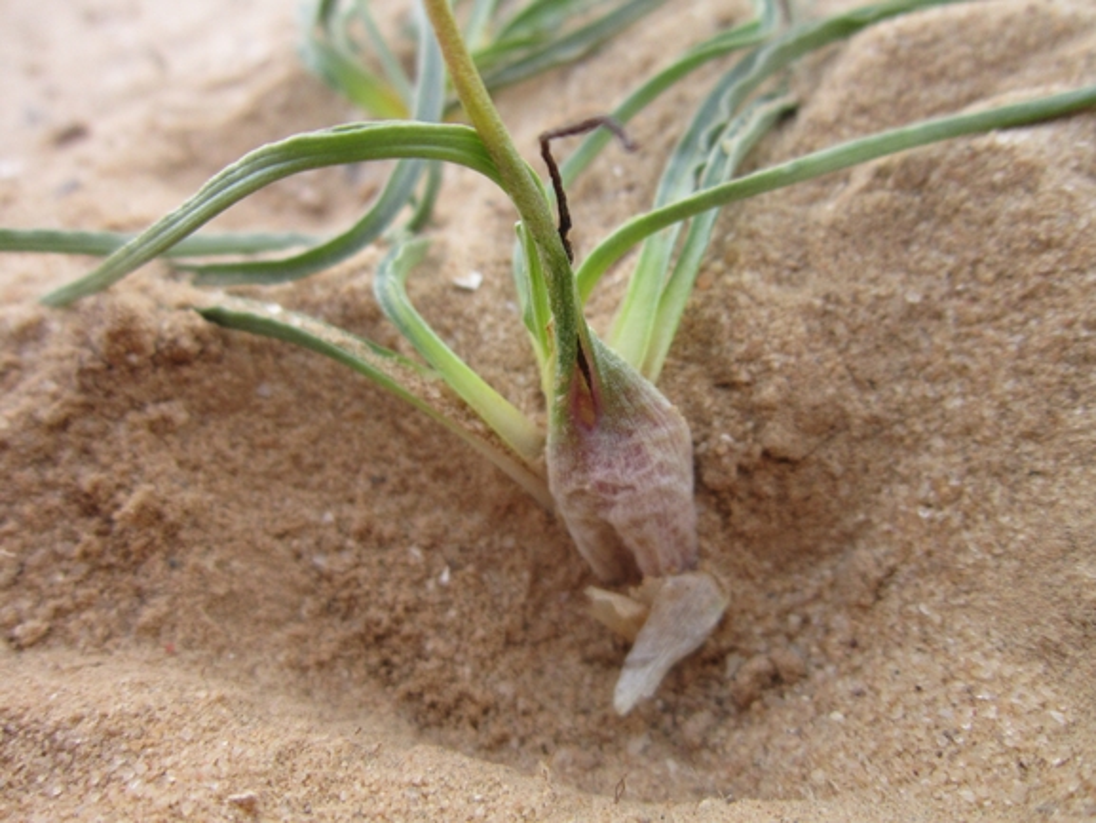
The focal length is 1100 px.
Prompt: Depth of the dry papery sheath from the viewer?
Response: 0.103 metres

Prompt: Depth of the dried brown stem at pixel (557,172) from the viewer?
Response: 0.089 metres

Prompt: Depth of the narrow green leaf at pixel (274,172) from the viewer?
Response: 0.092 metres

